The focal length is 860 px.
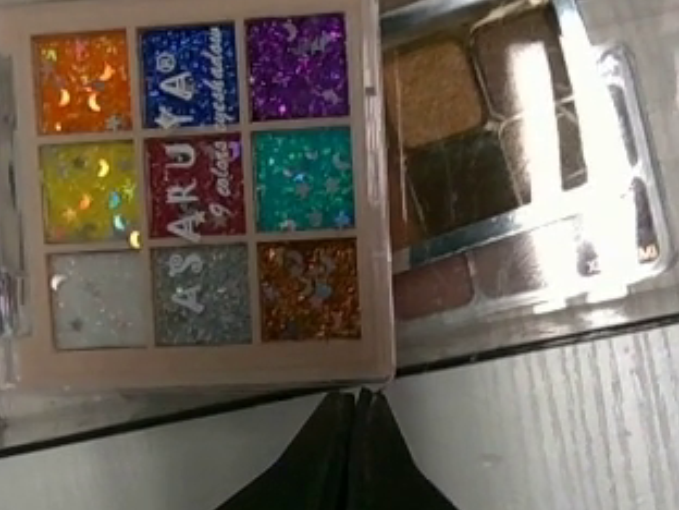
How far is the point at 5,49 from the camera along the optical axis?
0.155 meters

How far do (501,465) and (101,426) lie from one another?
99 millimetres

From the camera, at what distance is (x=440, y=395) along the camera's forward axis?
211 mm

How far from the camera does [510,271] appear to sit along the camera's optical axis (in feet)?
0.679

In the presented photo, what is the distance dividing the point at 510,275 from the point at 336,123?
77 mm

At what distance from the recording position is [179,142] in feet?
0.498

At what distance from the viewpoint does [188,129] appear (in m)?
0.152

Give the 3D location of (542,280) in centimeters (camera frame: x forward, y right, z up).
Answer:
(20.6, 5.0, -0.6)

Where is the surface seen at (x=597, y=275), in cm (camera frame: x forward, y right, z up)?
(20.5, 6.3, -0.5)

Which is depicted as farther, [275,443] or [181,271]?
[275,443]

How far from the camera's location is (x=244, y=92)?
0.493ft

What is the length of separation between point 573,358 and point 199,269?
0.102 m

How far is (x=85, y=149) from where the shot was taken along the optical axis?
15.4 cm

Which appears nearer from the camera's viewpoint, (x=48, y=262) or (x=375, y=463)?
(x=375, y=463)

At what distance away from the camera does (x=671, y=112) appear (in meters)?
0.205

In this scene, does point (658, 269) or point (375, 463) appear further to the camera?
point (658, 269)

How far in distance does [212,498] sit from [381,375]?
9.1cm
